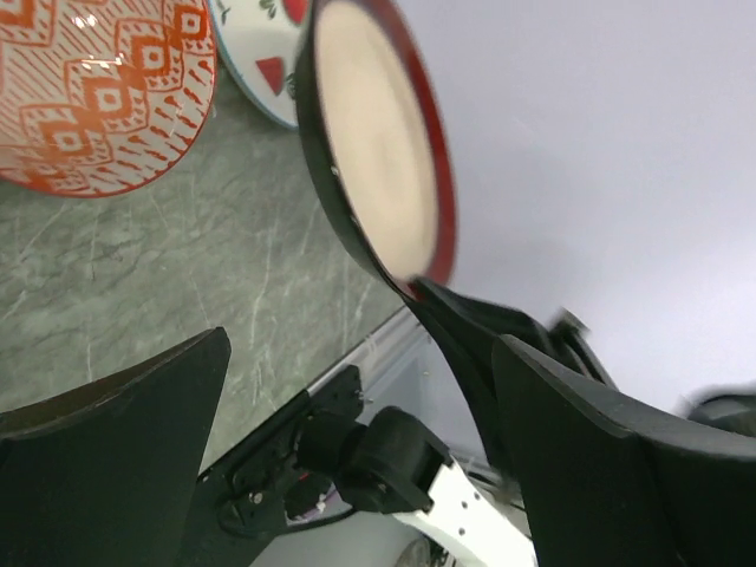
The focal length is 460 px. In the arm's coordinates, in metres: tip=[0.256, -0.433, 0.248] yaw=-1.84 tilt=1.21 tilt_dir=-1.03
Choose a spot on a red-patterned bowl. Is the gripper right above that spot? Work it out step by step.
Red-patterned bowl: pixel (109, 79)
Where the gripper would land: (20, 288)
Gap right in the image: about 0.011 m
Gap up in the image: about 0.105 m
Image right, in the arm's axes = (cos(yaw), sin(yaw)) = (cos(-1.84), sin(-1.84)) = (-0.266, -0.964)
Image up, in the arm's axes = (-sin(yaw), cos(yaw)) = (0.964, -0.266)
Move = gap right * image right + gap up * image up = 0.011 * (-0.266, -0.964) + 0.105 * (0.964, -0.266) = (0.098, -0.039) m
New position = tip + move = (0.256, -0.433) + (0.098, -0.039) = (0.354, -0.472) m
Length of the move = sqrt(0.098^2 + (-0.039)^2) = 0.105 m
Lined up (within 0.02 m)? 0.105 >= 0.02, so no
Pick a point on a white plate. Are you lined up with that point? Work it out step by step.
White plate: pixel (258, 32)
Where the gripper would land: (20, 288)
Gap right in the image: about 0.172 m
Gap up in the image: about 0.191 m
Image right, in the arm's axes = (cos(yaw), sin(yaw)) = (cos(-1.84), sin(-1.84)) = (-0.266, -0.964)
Image up, in the arm's axes = (-sin(yaw), cos(yaw)) = (0.964, -0.266)
Move = gap right * image right + gap up * image up = 0.172 * (-0.266, -0.964) + 0.191 * (0.964, -0.266) = (0.138, -0.217) m
New position = tip + move = (0.256, -0.433) + (0.138, -0.217) = (0.394, -0.650) m
Length of the move = sqrt(0.138^2 + (-0.217)^2) = 0.257 m
Lined up (within 0.02 m)? 0.257 >= 0.02, so no
